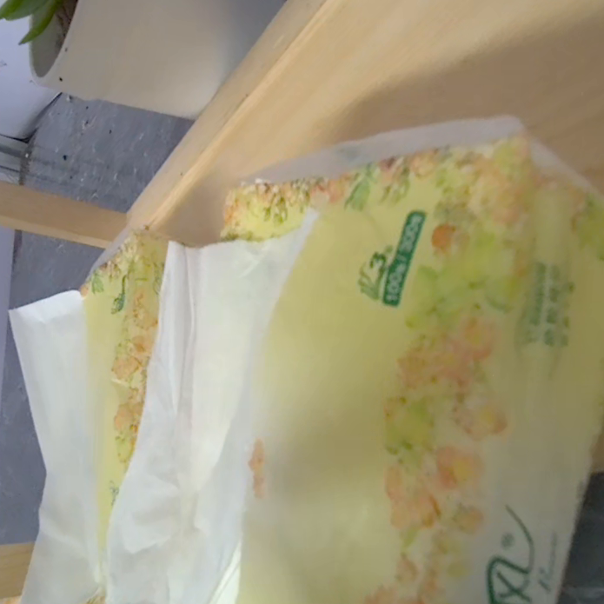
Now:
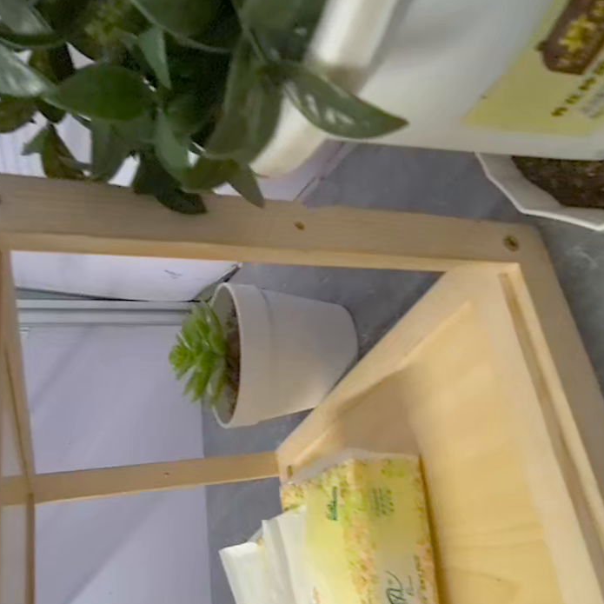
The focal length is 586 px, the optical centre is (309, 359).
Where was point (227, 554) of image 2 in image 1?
[21, 318]
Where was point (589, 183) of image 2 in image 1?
out of view
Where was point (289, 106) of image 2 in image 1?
out of view
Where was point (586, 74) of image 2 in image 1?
out of view
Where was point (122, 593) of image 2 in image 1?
out of view
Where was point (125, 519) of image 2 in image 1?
out of view
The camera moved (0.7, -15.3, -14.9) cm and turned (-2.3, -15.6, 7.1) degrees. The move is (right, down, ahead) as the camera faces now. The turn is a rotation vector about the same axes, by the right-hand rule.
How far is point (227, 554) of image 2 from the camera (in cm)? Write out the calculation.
Same point in image 1: (21, 318)
Lens distortion: small, but non-square pixels can throw off triangulation
Depth ≈ 43.1 cm
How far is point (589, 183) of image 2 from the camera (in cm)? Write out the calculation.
Same point in image 1: out of view, so can't triangulate
Depth ≈ 22.1 cm
